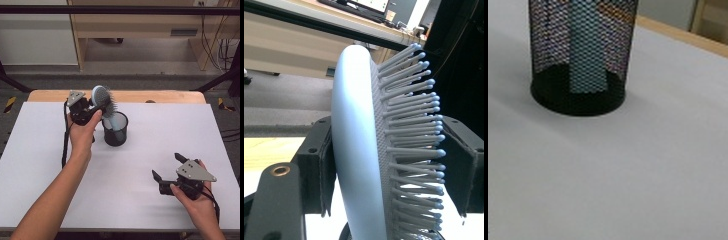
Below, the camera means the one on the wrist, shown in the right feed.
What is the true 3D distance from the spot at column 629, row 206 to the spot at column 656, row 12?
1464 millimeters.
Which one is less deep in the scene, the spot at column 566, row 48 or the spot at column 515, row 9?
The spot at column 566, row 48.
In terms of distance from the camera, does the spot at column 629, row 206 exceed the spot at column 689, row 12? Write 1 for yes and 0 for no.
0
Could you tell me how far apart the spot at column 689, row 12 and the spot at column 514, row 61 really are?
1259 millimeters.
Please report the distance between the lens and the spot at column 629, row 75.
366 millimeters.
